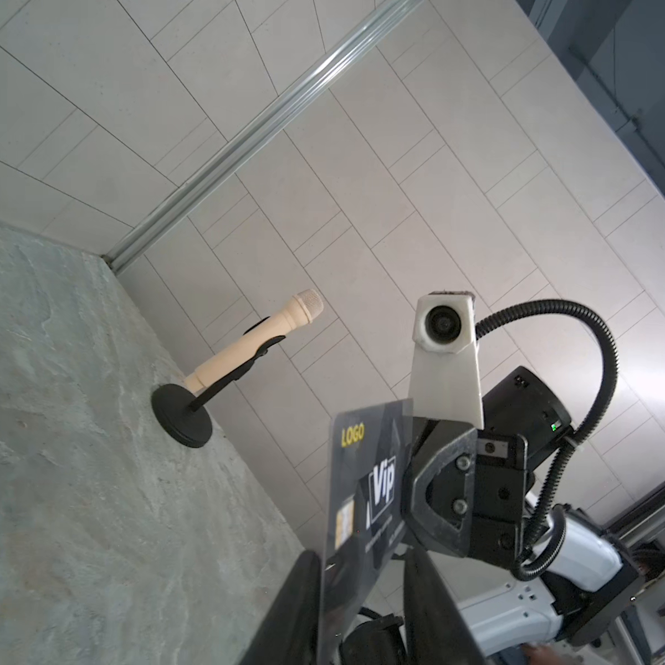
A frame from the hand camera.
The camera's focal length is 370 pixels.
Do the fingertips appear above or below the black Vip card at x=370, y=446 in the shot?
below
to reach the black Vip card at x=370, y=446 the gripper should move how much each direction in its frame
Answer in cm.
0.4 cm right, 1.9 cm up and 2.1 cm forward
